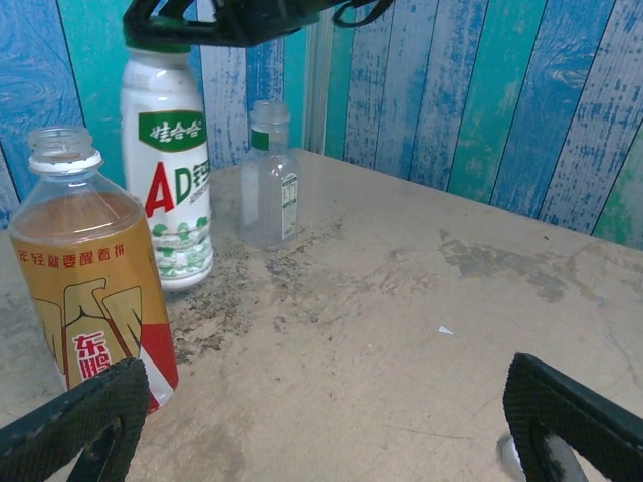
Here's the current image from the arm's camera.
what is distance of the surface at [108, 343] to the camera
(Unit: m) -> It's about 0.218 m away.
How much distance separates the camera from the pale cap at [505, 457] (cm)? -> About 25.3 cm from the camera.
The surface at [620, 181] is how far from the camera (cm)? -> Close to 56.7 cm.
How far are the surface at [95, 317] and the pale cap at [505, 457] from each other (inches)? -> Roughly 10.4 in in a straight line.
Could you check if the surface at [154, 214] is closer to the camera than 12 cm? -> No.
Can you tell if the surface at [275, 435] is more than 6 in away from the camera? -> Yes.
